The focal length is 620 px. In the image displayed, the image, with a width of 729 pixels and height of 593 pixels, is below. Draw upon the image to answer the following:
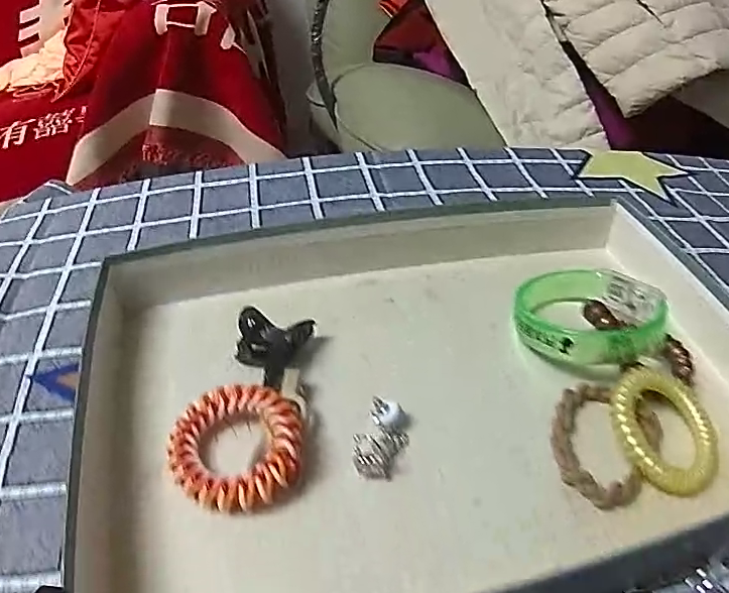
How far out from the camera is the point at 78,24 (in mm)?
965

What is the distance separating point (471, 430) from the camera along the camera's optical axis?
0.240 metres

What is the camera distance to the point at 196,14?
2.686 ft

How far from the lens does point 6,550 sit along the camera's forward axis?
19.3 cm

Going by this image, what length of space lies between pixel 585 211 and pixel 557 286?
0.071m

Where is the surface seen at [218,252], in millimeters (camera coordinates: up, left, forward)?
(23, 73, 309)

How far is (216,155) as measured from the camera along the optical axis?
0.915 meters

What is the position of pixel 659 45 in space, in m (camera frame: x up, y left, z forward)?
(0.302, -0.334, 0.621)

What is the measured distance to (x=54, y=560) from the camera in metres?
0.191

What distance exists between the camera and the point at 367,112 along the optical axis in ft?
2.526

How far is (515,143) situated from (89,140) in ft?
1.926

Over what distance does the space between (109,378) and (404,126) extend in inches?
21.59

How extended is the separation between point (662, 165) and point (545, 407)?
341 millimetres

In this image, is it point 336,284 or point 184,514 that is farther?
point 336,284

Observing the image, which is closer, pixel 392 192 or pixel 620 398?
pixel 620 398

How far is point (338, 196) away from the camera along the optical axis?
1.362ft

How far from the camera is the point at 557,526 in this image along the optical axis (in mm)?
203

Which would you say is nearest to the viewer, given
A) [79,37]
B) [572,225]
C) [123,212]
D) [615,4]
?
[572,225]

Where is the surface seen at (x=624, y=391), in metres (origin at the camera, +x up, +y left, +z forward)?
(-0.035, -0.105, 0.234)

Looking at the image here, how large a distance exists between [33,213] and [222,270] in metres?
0.206

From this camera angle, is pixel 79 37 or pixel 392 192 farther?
pixel 79 37

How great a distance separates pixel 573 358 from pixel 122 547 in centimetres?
19.5

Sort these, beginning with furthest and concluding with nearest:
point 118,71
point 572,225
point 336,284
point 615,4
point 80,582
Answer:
point 118,71 → point 615,4 → point 572,225 → point 336,284 → point 80,582
